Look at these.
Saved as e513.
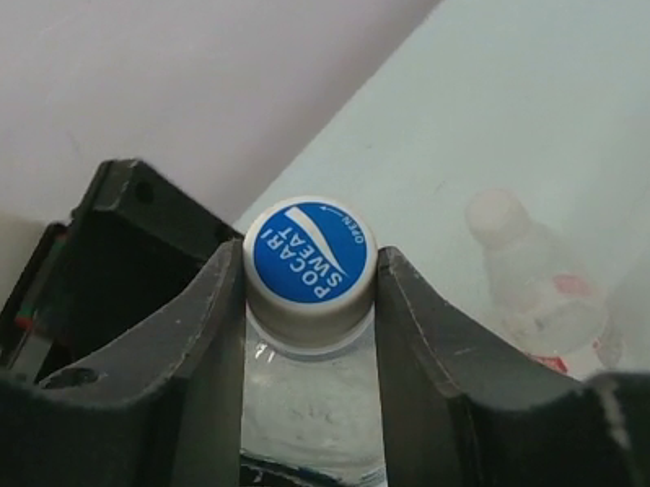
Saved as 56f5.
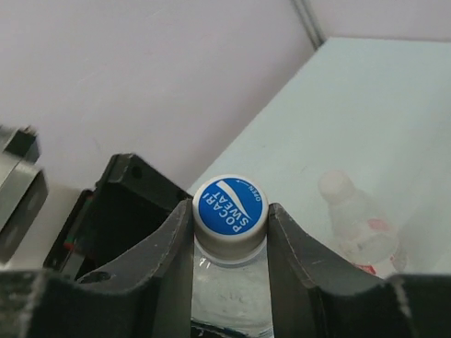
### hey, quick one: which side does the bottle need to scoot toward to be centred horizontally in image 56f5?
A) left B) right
A

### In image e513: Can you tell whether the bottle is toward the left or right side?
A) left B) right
B

